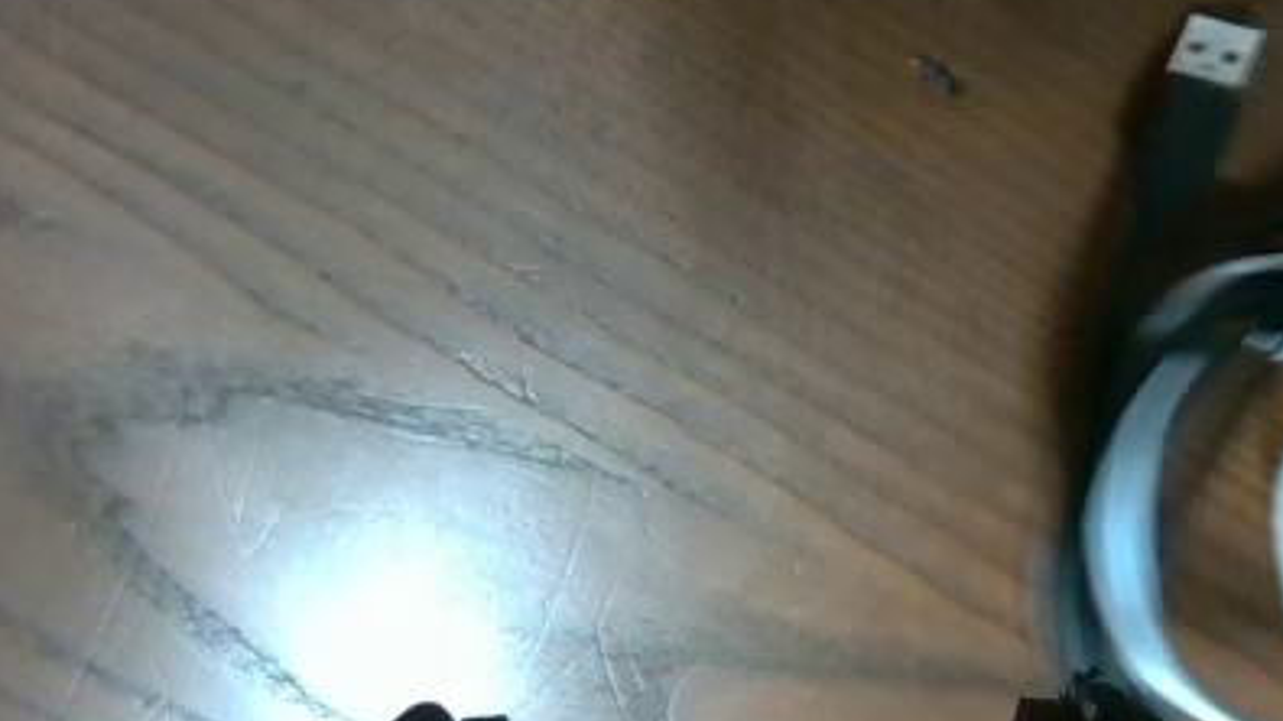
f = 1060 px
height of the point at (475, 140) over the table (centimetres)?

0.0

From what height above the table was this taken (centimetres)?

18.6

